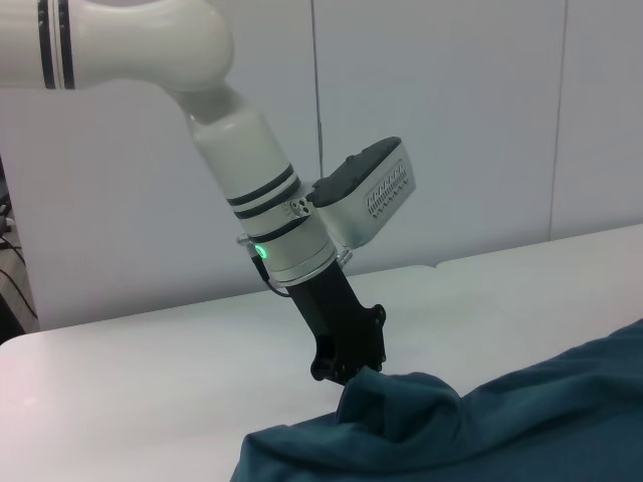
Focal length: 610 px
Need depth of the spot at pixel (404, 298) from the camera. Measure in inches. 31.8 inches.
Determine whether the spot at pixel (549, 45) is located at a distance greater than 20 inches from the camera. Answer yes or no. Yes.
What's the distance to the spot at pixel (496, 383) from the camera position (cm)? 59.1 centimeters.
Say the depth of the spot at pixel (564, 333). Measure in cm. 69.5 centimeters.
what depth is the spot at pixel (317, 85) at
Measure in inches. 31.2 inches.
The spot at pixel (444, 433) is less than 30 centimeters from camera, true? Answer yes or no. No.
